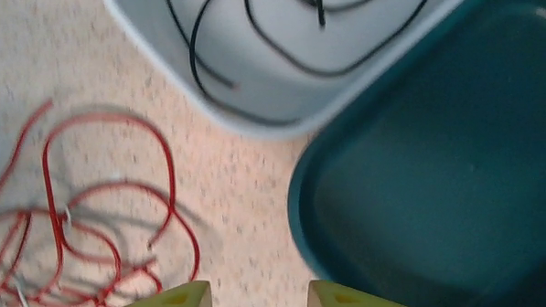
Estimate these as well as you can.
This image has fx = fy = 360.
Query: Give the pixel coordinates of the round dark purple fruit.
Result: Not in this picture
